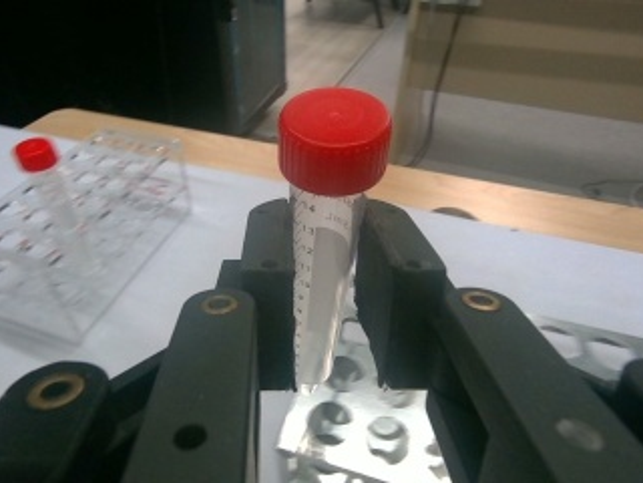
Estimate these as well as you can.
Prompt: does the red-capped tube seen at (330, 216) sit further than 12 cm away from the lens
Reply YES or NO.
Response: NO

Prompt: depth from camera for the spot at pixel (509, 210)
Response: Its depth is about 44.3 cm.

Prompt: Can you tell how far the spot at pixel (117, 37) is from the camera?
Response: The spot at pixel (117, 37) sits about 128.9 cm away.

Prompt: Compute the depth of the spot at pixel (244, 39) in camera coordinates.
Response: Close to 156.7 cm.

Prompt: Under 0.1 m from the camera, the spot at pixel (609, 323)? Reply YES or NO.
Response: NO

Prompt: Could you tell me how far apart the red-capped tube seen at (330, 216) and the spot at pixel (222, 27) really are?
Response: Roughly 147.3 cm.

